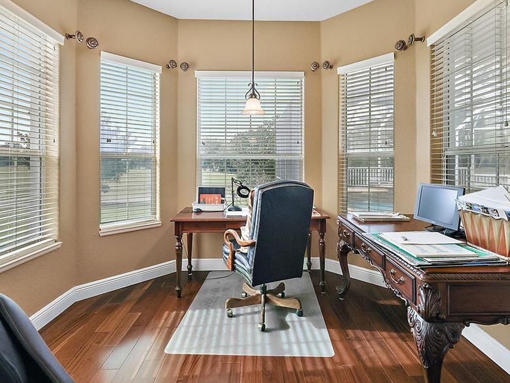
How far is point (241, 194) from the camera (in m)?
3.285
